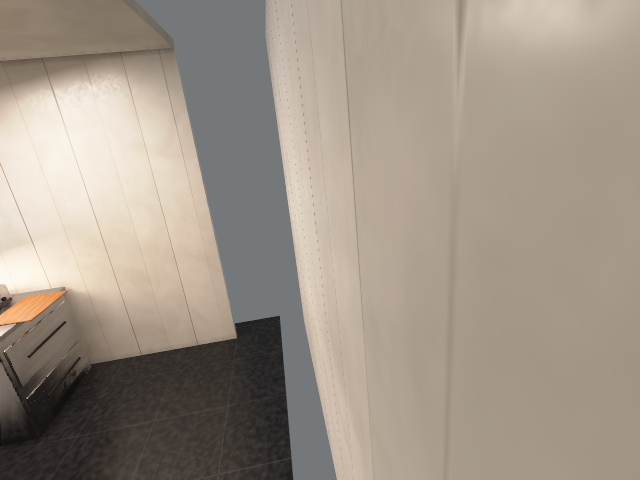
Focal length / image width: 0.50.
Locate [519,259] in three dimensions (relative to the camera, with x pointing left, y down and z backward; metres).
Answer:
(-0.112, 0.011, -0.186)

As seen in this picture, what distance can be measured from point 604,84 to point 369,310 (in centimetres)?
47.1

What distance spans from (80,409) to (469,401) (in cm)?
376.0

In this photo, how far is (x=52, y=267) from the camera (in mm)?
3179

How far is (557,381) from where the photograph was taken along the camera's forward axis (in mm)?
172

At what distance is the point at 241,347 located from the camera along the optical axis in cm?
355.8

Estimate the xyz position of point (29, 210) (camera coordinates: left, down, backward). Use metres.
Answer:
(2.630, -0.267, -2.995)

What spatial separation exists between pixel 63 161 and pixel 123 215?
64.7cm

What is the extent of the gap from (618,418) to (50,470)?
3471mm

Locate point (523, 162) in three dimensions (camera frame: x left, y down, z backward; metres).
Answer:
(-0.106, -0.040, -0.173)

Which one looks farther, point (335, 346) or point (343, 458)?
point (343, 458)

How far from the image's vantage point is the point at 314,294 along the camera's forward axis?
171.4 centimetres

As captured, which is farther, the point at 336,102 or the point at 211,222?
the point at 211,222

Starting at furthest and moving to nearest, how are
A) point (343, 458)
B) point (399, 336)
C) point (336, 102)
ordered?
point (343, 458) > point (336, 102) > point (399, 336)

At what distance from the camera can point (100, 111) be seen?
284.4 cm

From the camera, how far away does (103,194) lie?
3051 mm

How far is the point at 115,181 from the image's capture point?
119.40 inches

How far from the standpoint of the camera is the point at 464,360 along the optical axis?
0.27 metres

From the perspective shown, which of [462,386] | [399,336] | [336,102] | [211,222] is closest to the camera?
[462,386]

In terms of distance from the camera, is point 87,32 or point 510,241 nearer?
point 510,241

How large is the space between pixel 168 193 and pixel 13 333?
1607mm

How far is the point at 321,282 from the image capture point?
1.28 meters

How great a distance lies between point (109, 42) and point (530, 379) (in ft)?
10.59
